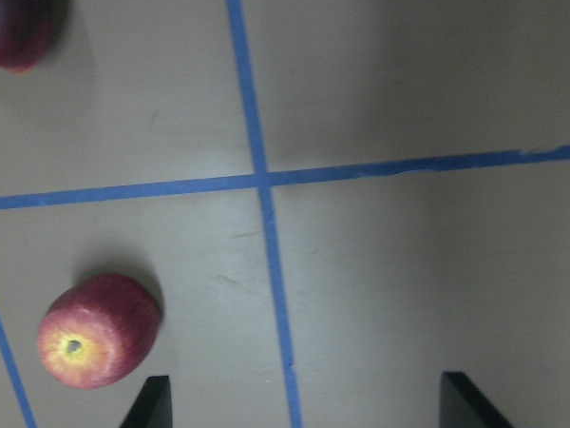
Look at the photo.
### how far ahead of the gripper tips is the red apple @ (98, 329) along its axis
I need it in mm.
about 131 mm

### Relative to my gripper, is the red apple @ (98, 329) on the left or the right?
left

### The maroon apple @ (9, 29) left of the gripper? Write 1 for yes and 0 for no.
1

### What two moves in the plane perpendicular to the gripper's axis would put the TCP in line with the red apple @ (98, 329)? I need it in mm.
127 mm left and 27 mm down

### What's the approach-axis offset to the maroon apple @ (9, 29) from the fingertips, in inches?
about 4.0 in

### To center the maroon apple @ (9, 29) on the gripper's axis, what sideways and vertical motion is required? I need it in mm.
158 mm left and 156 mm up

